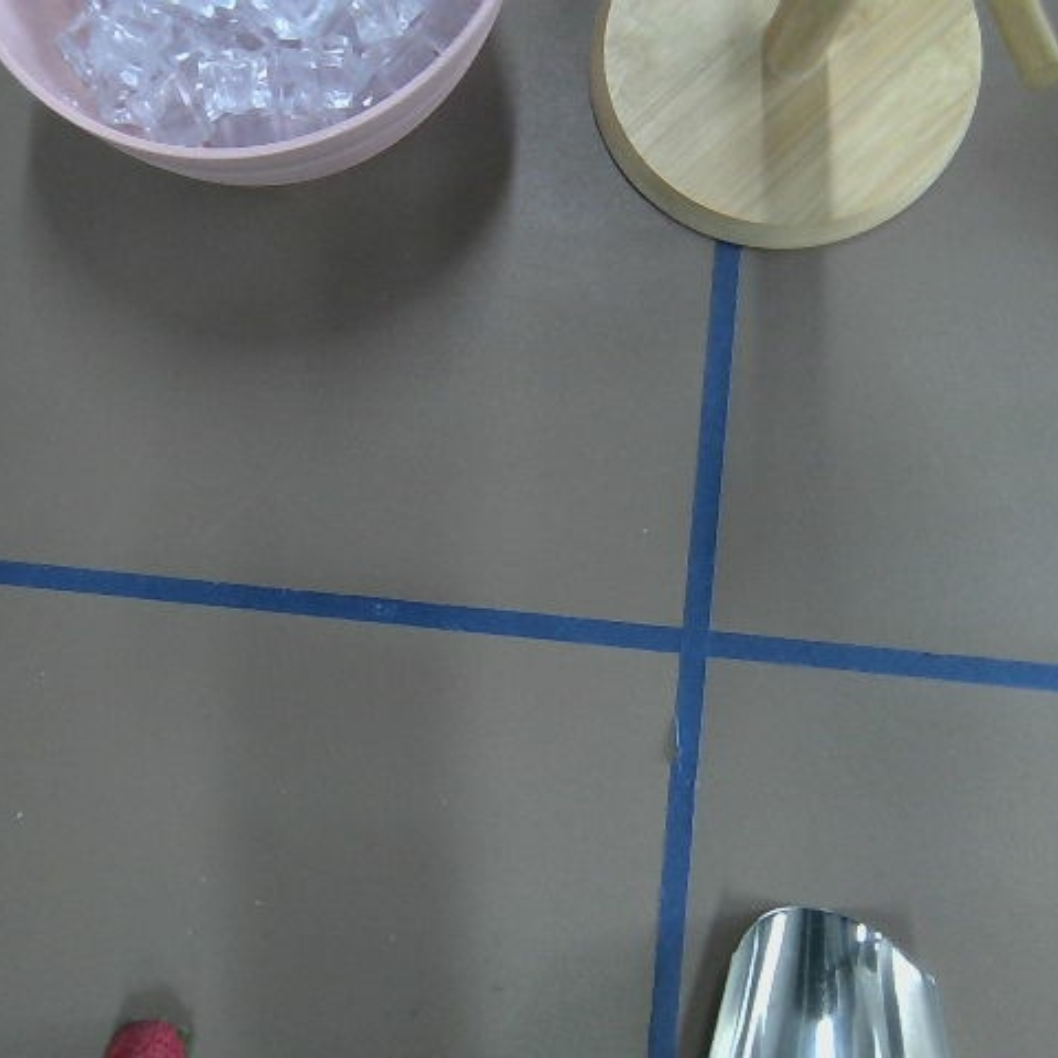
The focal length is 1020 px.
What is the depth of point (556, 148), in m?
0.415
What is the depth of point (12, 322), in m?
0.427
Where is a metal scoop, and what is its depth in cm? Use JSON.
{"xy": [823, 986], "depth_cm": 36.5}
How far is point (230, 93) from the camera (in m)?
0.369
